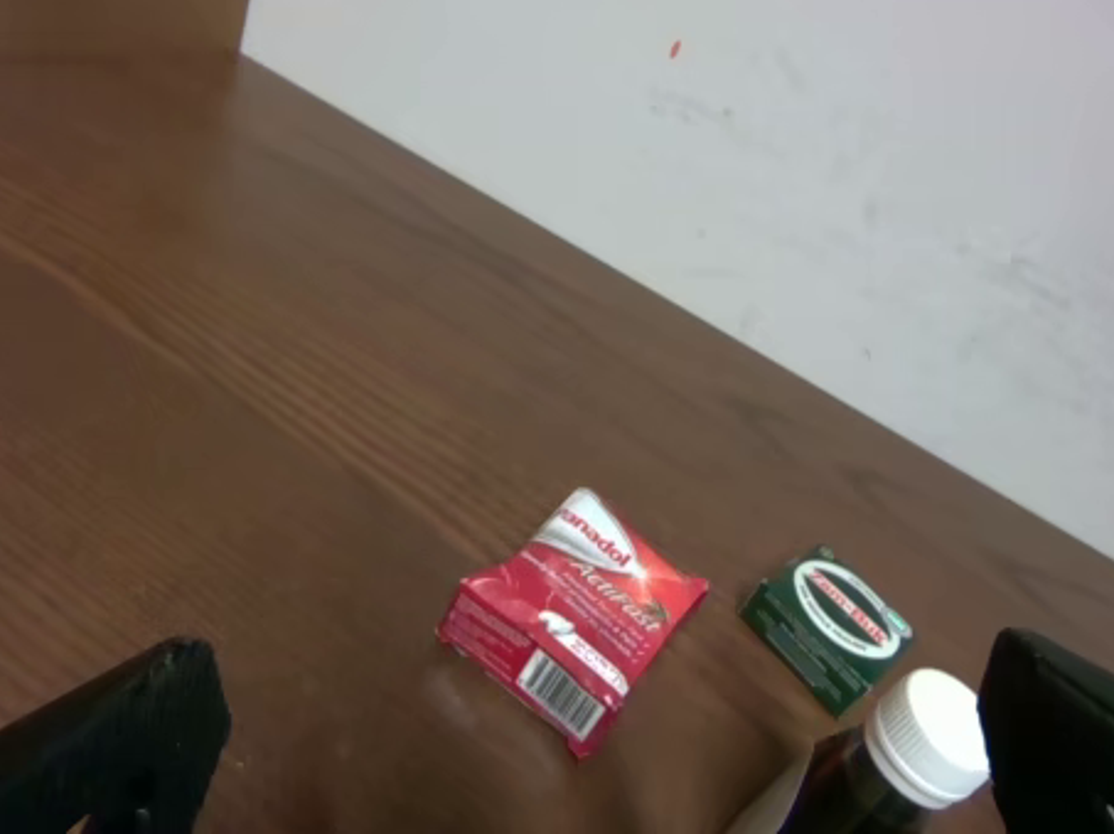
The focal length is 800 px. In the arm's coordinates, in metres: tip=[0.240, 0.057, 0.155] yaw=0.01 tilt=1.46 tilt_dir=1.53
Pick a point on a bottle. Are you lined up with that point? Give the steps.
Bottle: pixel (898, 768)
Spot straight below the gripper: below the image
Offset right in the image ≈ 0.121 m
Offset up in the image ≈ 0.057 m
Image right, in the arm's axes = (cos(yaw), sin(yaw)) = (cos(0.01), sin(0.01)) = (1.000, 0.010)
Image up, in the arm's axes = (-sin(yaw), cos(yaw)) = (-0.010, 1.000)
Move = offset right × image right + offset up × image up = 0.121 × (1.000, 0.010) + 0.057 × (-0.010, 1.000) = (0.120, 0.058) m
Target = tip + move = (0.240, 0.057) + (0.120, 0.058) = (0.360, 0.115) m
Distance to move = √(0.120² + 0.058²) = 0.133 m
Lined up (within 0.02 m)? 0.133 ≥ 0.02, so no
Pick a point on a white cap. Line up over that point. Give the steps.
White cap: pixel (925, 726)
Spot straight below the gripper: below the image
Offset right in the image ≈ 0.123 m
Offset up in the image ≈ 0.062 m
Image right, in the arm's axes = (cos(yaw), sin(yaw)) = (cos(0.01), sin(0.01)) = (1.000, 0.010)
Image up, in the arm's axes = (-sin(yaw), cos(yaw)) = (-0.010, 1.000)
Move = offset right × image right + offset up × image up = 0.123 × (1.000, 0.010) + 0.062 × (-0.010, 1.000) = (0.122, 0.063) m
Target = tip + move = (0.240, 0.057) + (0.122, 0.063) = (0.362, 0.120) m
Distance to move = √(0.122² + 0.063²) = 0.137 m
Lined up already (within 0.02 m)? 0.137 ≥ 0.02, so no
